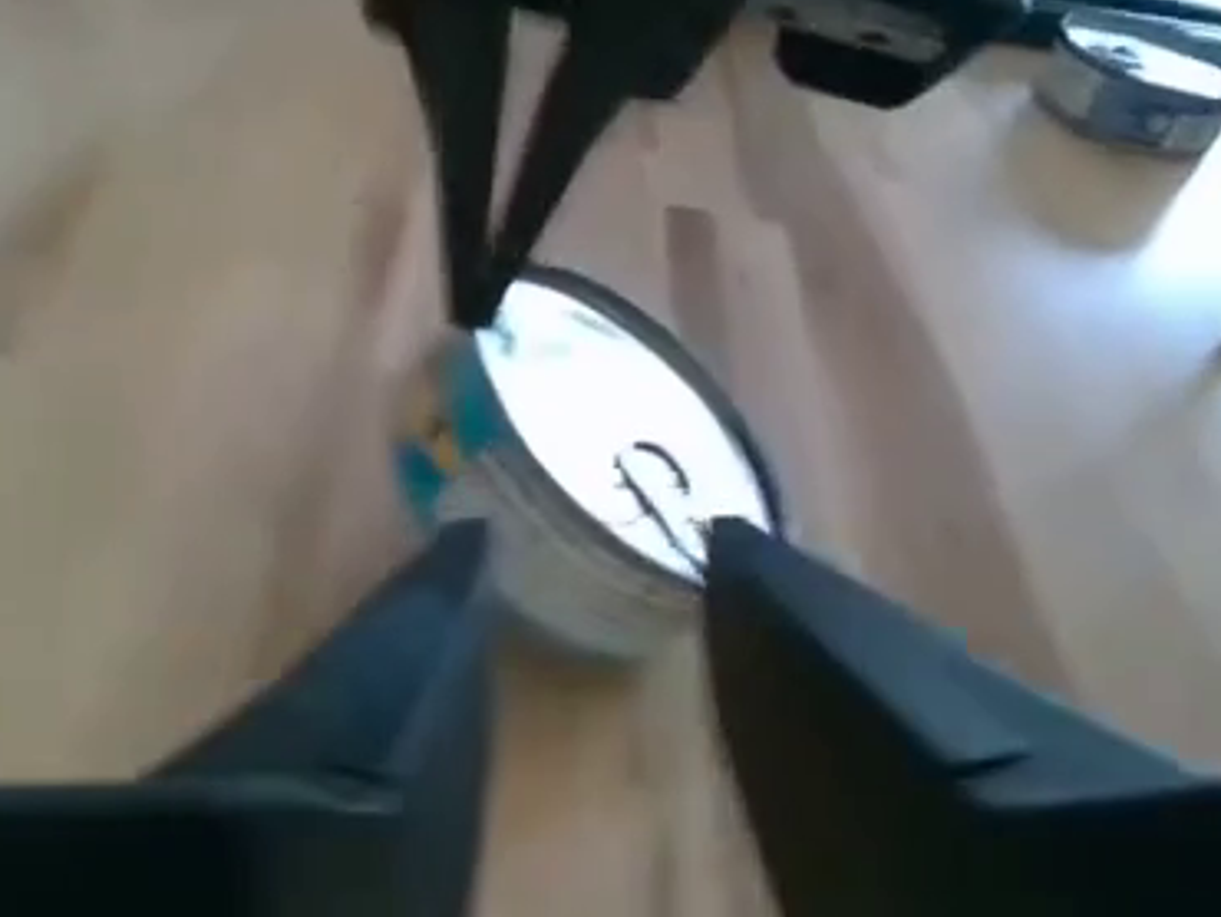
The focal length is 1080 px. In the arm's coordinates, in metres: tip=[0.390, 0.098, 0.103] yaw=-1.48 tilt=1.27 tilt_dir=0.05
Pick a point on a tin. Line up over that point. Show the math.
Tin: pixel (612, 456)
Spot straight below the gripper: below the image
Error right in the image ≈ 0.013 m
Error up in the image ≈ 0.076 m
Image right, in the arm's axes = (cos(yaw), sin(yaw)) = (cos(-1.48), sin(-1.48)) = (0.091, -0.996)
Image up, in the arm's axes = (-sin(yaw), cos(yaw)) = (0.996, 0.091)
Move = error right · image right + error up · image up = 0.013 · (0.091, -0.996) + 0.076 · (0.996, 0.091) = (0.077, -0.006) m
New position = tip + move = (0.390, 0.098) + (0.077, -0.006) = (0.467, 0.092) m
Distance to move = √(0.077² + (-0.006)²) = 0.077 m
Lined up to begin with (within 0.02 m)? 0.077 ≥ 0.02, so no
